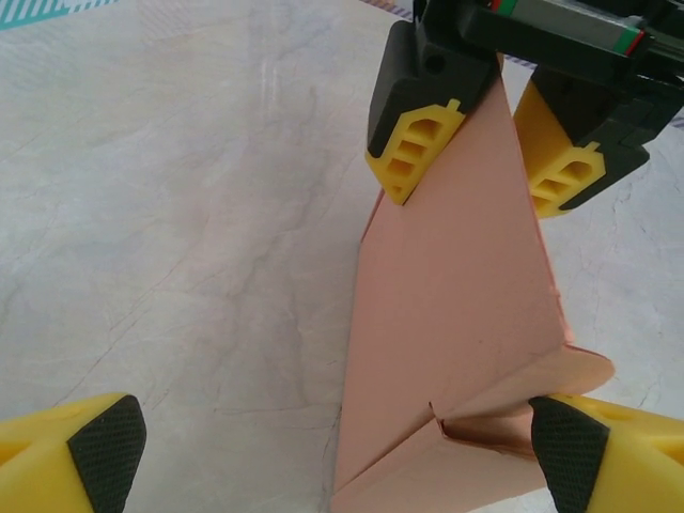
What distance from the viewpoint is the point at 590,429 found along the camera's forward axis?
7.4 cm

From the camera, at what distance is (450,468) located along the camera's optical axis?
0.360 feet

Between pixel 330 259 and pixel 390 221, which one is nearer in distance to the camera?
pixel 390 221

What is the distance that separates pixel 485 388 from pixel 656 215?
353 mm

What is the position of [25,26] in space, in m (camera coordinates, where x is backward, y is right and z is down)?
(-0.381, -0.284, -0.212)

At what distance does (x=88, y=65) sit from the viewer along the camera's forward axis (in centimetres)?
35.4

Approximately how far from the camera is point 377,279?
0.190 metres

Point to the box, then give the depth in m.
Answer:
(449,310), 0.111 m

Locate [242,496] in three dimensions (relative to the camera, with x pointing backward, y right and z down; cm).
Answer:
(-16.8, -3.8, 9.7)

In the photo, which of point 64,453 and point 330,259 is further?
point 330,259

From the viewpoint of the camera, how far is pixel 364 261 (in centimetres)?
23.3

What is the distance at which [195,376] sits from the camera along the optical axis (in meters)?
0.197

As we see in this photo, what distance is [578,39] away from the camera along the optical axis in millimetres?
111

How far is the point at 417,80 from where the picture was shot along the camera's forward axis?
0.414 feet

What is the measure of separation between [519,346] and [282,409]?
140 mm

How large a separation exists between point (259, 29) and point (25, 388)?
16.19 inches

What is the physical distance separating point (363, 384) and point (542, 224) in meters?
0.214

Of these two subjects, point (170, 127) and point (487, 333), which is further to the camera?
point (170, 127)
